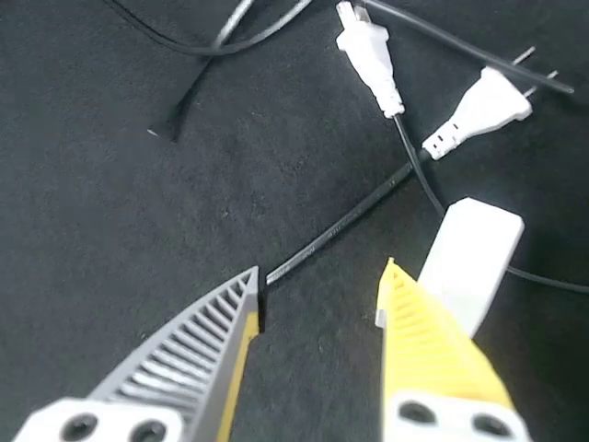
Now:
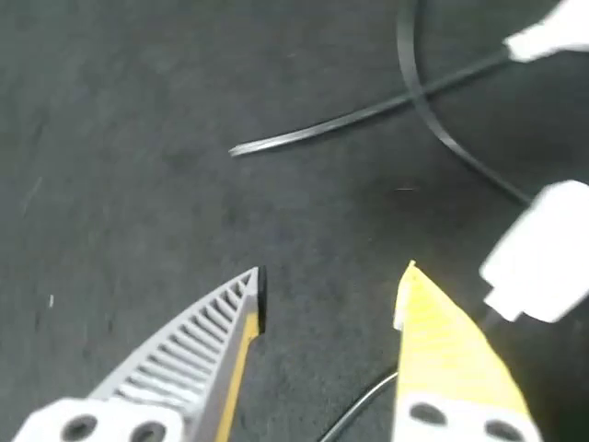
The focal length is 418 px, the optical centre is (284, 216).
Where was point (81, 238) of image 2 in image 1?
out of view
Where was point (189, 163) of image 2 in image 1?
hidden
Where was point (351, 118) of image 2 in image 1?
[293, 260]
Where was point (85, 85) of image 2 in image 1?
[53, 298]
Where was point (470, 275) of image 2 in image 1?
hidden
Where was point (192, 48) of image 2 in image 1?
[136, 236]
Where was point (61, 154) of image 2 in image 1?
[48, 368]
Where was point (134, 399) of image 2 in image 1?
on the gripper
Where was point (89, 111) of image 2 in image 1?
[62, 321]
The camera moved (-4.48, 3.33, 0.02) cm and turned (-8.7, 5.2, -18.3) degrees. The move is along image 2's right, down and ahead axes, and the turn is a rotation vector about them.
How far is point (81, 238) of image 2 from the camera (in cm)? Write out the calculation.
In image 1: out of view, so can't triangulate
Depth by eye ≈ 21.4 cm
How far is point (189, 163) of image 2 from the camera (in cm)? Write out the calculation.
In image 1: hidden, so can't triangulate
Depth by eye ≈ 20.4 cm
